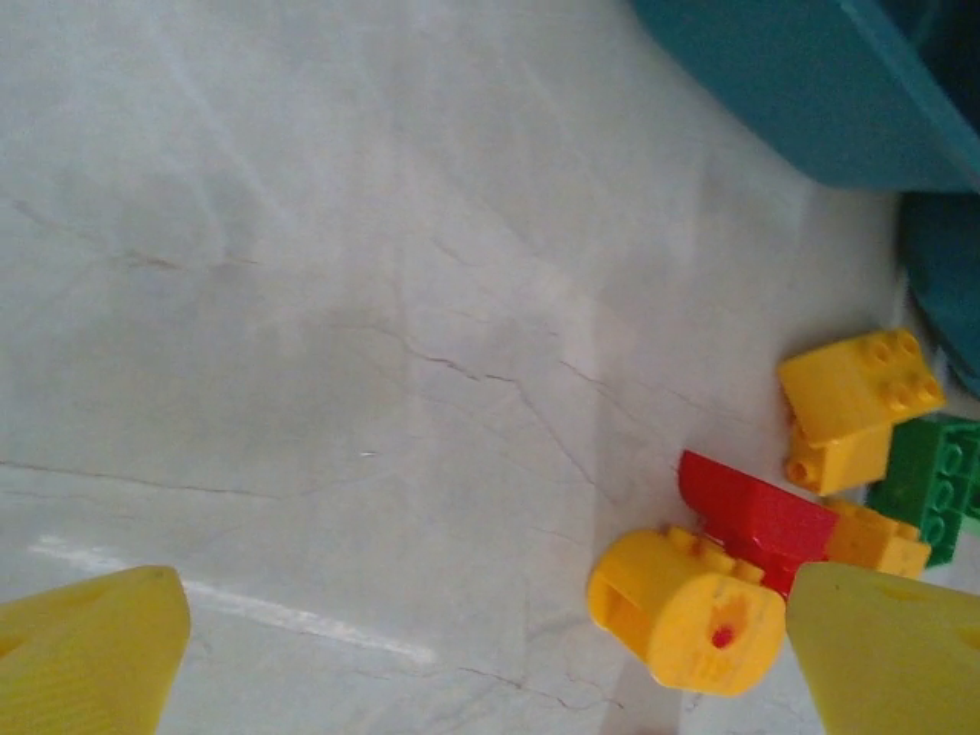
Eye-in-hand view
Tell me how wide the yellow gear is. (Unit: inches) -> 1.6 inches
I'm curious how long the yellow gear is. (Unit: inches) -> 2.7 inches
